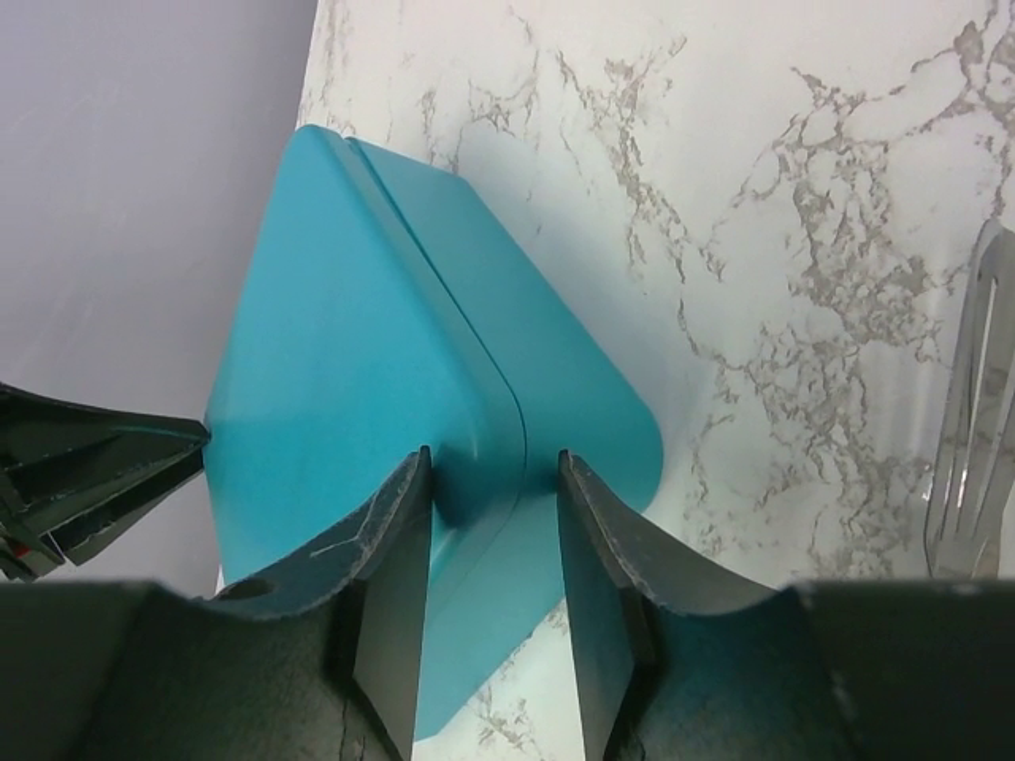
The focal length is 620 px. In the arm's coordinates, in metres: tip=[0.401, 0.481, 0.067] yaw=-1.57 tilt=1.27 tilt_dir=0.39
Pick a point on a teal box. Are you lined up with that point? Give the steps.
Teal box: pixel (400, 328)
Where the gripper would land if lowered straight down: (496, 468)
Gap right in the image ≈ -0.025 m
Gap up in the image ≈ 0.039 m
Image right, in the arm's axes = (cos(yaw), sin(yaw)) = (cos(-1.57), sin(-1.57)) = (0.001, -1.000)
Image up, in the arm's axes = (-sin(yaw), cos(yaw)) = (1.000, 0.001)
Move = gap right * image right + gap up * image up = -0.025 * (0.001, -1.000) + 0.039 * (1.000, 0.001) = (0.039, 0.025) m
Goal = tip + move = (0.401, 0.481) + (0.039, 0.025) = (0.440, 0.506) m
Distance to move = sqrt(0.039^2 + 0.025^2) = 0.046 m
Lined up (within 0.02 m)? 0.046 >= 0.02, so no
